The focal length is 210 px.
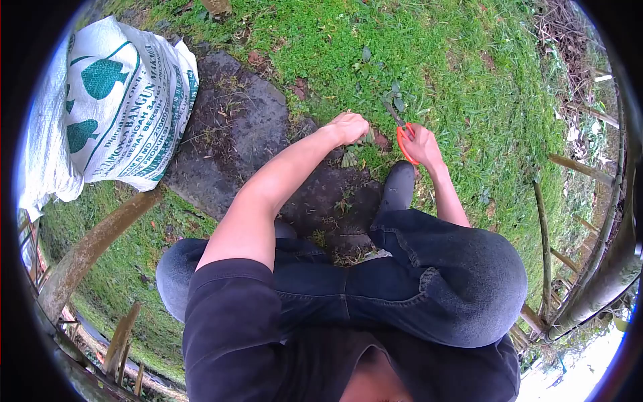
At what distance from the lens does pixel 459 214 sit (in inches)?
14.52

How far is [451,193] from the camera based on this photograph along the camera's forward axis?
377mm

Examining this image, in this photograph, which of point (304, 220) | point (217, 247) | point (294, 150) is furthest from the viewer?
point (304, 220)

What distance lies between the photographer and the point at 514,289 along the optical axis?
12.6cm

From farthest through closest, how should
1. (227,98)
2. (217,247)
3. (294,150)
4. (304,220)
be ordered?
(304,220), (227,98), (294,150), (217,247)

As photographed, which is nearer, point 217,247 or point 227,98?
point 217,247

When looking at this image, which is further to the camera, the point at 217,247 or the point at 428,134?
the point at 428,134

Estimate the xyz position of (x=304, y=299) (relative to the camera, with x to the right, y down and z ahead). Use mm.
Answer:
(-49, 158, 323)

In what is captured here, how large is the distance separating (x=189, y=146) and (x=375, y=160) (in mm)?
523

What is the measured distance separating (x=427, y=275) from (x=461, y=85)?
76.2 cm

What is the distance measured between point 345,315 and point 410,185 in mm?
383

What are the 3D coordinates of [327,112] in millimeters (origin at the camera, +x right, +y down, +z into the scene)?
(-16, -250, 516)

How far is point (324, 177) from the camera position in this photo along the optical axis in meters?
0.54

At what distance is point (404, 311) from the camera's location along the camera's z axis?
0.779 feet

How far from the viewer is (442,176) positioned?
1.261 ft

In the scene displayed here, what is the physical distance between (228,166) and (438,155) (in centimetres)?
51.0

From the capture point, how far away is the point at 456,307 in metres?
0.15

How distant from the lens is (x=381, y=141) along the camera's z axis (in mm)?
588

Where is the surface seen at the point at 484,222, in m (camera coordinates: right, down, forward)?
(0.747, 0.082, 0.814)

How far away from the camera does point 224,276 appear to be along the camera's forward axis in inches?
6.98

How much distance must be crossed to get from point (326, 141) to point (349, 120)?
0.11 metres

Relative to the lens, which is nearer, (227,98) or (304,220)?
(227,98)

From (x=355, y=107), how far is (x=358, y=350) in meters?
0.54
